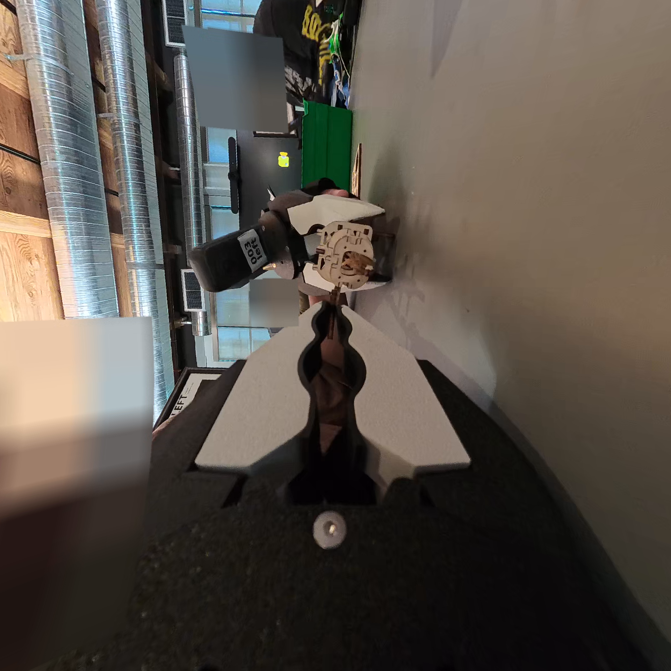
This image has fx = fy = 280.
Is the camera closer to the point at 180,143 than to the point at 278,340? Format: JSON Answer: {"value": false}
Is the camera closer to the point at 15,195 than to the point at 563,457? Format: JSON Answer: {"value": false}
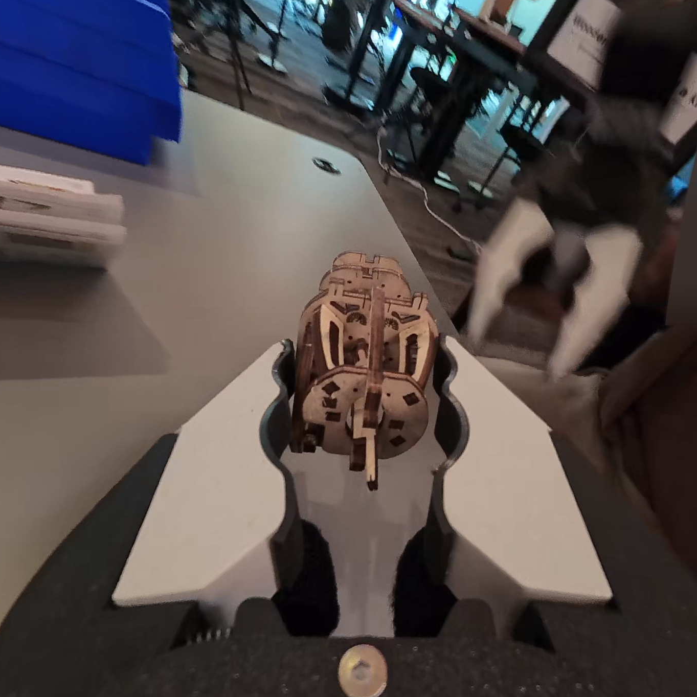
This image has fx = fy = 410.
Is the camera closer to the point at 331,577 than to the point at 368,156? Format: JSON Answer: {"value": true}
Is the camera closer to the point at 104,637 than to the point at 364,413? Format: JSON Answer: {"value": true}
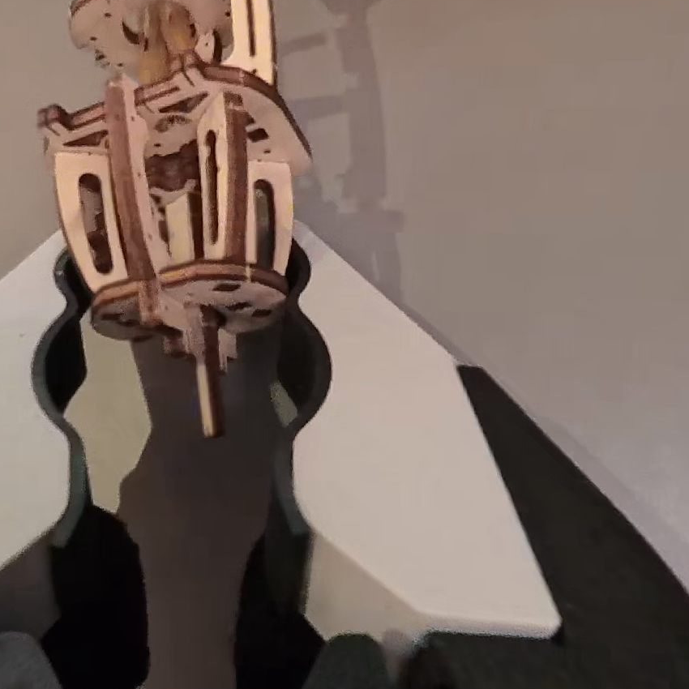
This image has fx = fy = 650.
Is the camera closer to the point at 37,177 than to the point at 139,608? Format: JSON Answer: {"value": false}
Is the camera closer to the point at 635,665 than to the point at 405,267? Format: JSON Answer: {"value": true}
